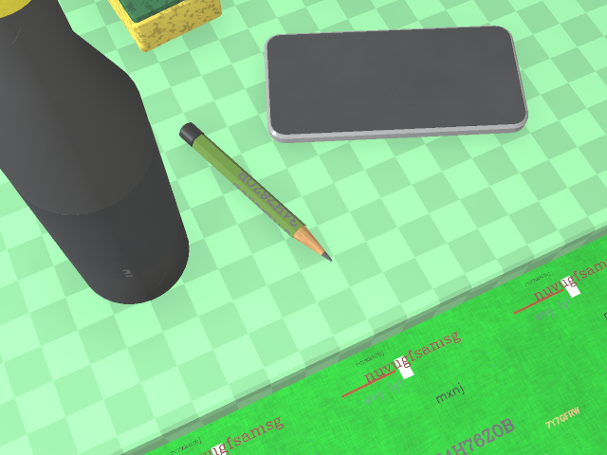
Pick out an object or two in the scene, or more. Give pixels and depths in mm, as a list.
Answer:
- pencil (250, 187): 421 mm

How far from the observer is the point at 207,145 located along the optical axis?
0.43 metres

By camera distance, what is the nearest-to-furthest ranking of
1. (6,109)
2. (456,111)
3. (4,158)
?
(6,109), (4,158), (456,111)

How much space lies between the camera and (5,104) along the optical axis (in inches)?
9.90

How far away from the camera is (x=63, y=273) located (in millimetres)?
410

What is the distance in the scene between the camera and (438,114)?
44.3cm

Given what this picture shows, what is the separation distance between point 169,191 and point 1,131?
0.322ft

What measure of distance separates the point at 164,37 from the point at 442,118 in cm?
17.5

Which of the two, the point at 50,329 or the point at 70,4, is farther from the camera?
the point at 70,4

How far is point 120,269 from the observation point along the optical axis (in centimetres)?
35.7

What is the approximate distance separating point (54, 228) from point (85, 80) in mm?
85

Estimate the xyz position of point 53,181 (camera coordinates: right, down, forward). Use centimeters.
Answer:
(-9.0, -1.7, 27.5)

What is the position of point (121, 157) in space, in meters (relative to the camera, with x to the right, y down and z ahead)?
(-0.067, -0.026, 0.281)

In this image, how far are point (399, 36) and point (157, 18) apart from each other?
0.15 meters

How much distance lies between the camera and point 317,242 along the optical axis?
0.41 metres

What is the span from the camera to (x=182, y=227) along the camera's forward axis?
393 mm

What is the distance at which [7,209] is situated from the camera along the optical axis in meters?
0.42

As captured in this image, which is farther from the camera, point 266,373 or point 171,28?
point 171,28
